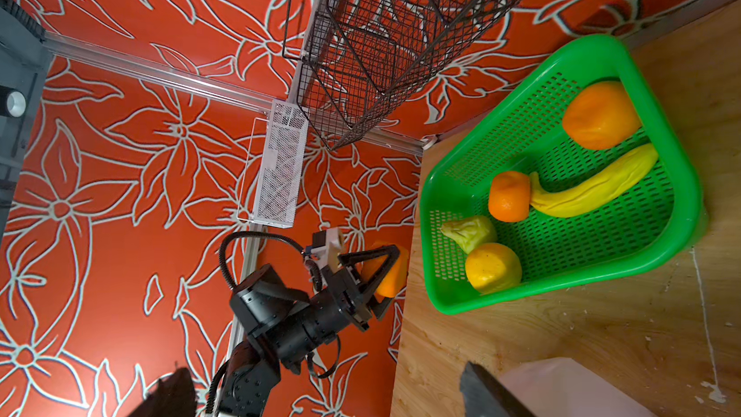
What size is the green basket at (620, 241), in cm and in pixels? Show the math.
Physical span ≈ 37.1 cm
Edge pixels: (423, 258), (668, 124)
Span in the image = √((668 − 423)² + (258 − 124)²) = 279 px
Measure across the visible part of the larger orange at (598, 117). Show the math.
Physical span ≈ 7.4 cm
Edge pixels: (583, 89), (614, 146)
Span in the image = √((614 − 583)² + (146 − 89)²) = 65 px
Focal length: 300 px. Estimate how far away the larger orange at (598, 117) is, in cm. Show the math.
Distance from the camera = focal length × physical span / span in the image = 300 × 7.4 / 65 = 34.2 cm
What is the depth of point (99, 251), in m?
0.67
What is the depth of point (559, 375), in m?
0.30
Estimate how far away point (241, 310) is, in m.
0.38
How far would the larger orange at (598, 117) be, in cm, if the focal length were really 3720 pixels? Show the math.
Distance from the camera = focal length × physical span / span in the image = 3720 × 7.4 / 65 = 423.5 cm
